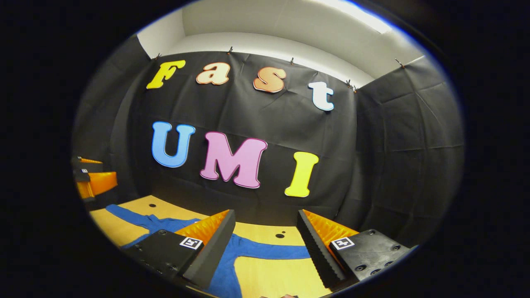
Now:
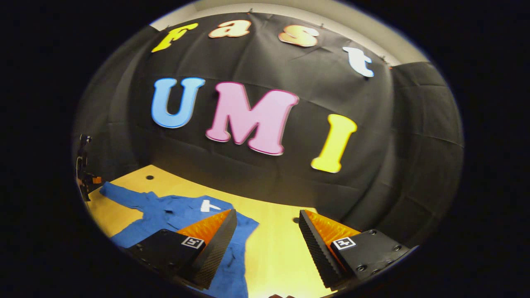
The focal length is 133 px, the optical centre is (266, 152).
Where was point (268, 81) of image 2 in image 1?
[244, 130]
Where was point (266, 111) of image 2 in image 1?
[244, 155]
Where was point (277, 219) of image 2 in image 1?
[263, 237]
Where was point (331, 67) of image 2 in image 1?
[295, 110]
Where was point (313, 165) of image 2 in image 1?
[286, 193]
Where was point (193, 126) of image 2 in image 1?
[188, 166]
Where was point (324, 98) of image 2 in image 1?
[289, 140]
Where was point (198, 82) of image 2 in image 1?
[190, 130]
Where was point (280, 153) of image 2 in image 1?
[258, 186]
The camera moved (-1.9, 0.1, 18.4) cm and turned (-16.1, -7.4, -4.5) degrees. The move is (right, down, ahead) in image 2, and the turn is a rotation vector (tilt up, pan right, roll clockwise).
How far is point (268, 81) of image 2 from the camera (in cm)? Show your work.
Match in image 1: (244, 130)
Lens distortion: too large to triangulate
Estimated depth ~ 50.6 cm
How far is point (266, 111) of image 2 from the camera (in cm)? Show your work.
Match in image 1: (244, 155)
Lens distortion: too large to triangulate
Estimated depth ~ 52.5 cm
